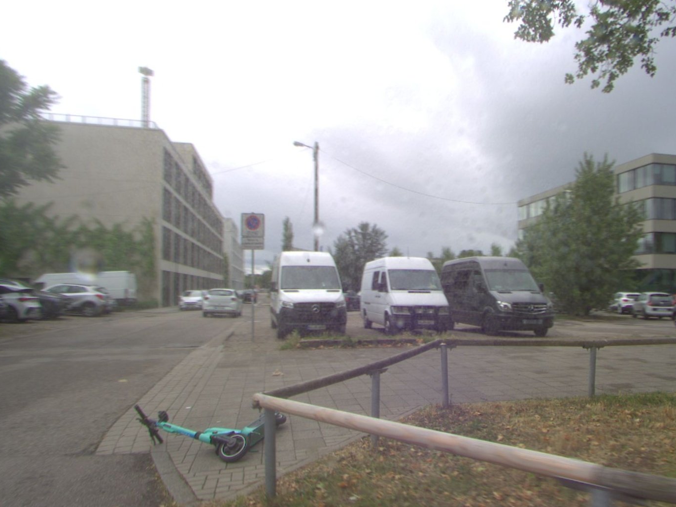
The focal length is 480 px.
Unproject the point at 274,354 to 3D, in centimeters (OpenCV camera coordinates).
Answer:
(-134, 211, 1050)

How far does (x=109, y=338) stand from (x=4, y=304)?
7550mm

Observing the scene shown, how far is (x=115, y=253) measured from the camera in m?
35.8

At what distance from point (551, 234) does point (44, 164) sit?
24295 mm

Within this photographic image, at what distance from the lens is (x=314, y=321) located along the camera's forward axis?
13.3m

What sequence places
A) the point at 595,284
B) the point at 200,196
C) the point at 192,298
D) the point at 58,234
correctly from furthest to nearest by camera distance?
the point at 200,196 > the point at 58,234 > the point at 192,298 > the point at 595,284

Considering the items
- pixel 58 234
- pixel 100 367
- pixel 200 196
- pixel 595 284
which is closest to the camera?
pixel 100 367

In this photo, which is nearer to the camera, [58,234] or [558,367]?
[558,367]

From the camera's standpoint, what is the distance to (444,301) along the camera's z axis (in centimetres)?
1417

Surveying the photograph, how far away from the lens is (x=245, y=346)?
39.9 feet

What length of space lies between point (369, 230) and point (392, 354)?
4955 centimetres

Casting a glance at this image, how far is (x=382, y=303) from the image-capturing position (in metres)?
15.3

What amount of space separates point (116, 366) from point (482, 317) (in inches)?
414

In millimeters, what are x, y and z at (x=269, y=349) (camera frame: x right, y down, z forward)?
(-1563, 2150, 11318)

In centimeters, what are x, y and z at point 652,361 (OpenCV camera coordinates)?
(618, 204, 891)

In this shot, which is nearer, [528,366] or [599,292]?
[528,366]

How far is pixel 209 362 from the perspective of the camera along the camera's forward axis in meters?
9.56

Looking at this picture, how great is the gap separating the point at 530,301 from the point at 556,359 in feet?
15.1

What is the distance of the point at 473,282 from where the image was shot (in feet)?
52.3

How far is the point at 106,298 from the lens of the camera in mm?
26936

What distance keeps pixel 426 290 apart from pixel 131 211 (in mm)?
34135

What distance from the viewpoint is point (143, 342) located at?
42.9 ft

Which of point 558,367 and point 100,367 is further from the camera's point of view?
point 100,367
